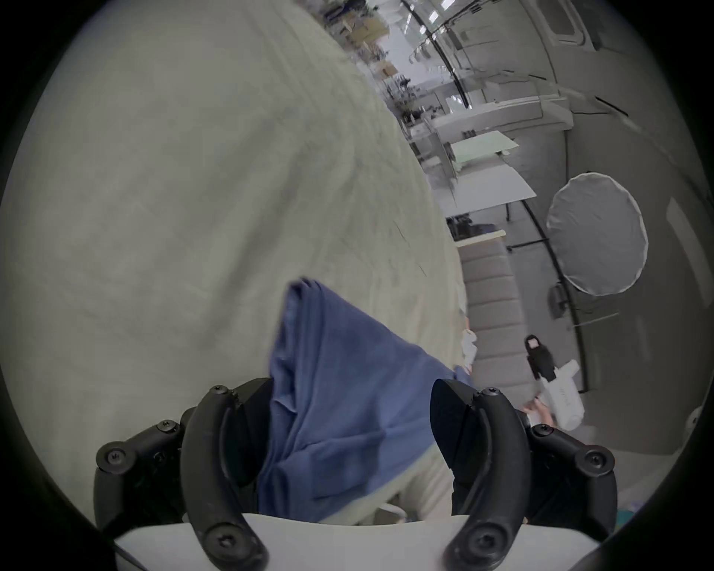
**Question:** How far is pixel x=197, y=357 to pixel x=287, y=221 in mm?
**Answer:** 110 mm

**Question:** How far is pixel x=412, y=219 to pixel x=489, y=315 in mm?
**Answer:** 884 mm

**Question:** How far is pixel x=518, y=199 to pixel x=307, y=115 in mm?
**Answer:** 3160 mm

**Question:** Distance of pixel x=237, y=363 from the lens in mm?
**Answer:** 98 mm

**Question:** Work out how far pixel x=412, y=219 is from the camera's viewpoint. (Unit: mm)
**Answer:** 485 mm

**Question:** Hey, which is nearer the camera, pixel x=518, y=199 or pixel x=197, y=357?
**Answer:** pixel x=197, y=357

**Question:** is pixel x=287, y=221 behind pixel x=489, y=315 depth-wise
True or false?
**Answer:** false

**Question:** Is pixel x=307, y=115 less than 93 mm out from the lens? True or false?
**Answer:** false

